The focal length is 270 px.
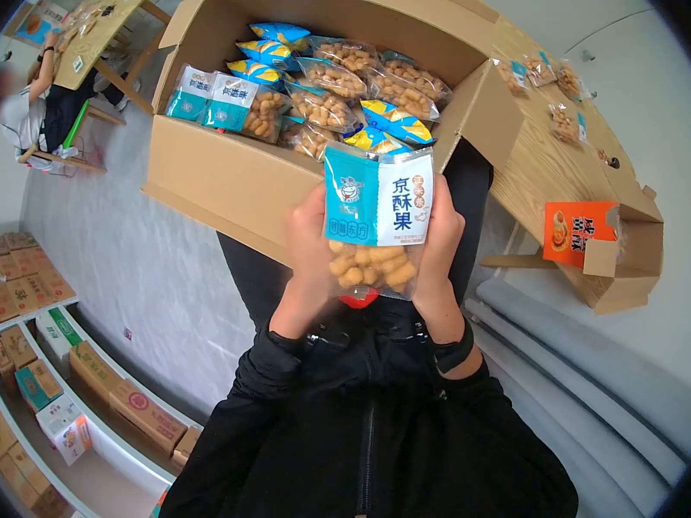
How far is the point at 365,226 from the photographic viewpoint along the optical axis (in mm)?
181

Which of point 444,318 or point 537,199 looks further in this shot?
point 537,199

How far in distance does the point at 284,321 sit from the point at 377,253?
11.6 centimetres

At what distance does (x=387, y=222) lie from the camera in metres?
0.182

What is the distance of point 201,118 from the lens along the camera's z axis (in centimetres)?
30.9

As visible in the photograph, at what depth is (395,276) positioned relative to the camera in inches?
8.34

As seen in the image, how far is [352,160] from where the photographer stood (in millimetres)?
184

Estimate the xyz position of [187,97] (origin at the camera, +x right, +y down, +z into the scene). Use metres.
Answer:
(-0.239, -0.249, 0.296)

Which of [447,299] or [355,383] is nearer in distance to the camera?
[447,299]

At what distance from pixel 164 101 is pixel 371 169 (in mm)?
343

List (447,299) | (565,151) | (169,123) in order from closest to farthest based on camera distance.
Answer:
(447,299) < (169,123) < (565,151)

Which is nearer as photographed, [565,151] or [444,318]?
[444,318]

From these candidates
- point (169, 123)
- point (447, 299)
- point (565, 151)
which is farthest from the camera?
point (565, 151)

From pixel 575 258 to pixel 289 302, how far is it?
1.810 feet

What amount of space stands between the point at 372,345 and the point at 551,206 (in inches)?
19.92

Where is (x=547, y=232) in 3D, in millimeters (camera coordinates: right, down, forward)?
(466, -63, 480)

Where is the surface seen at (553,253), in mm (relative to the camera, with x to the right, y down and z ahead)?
(474, -13, 466)

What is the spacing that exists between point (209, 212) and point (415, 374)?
352mm

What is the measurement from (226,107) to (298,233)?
0.263 meters

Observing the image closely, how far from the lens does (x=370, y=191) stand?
0.187m

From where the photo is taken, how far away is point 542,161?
1.513ft

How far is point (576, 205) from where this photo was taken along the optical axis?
15.00 inches

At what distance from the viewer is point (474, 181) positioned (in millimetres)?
342
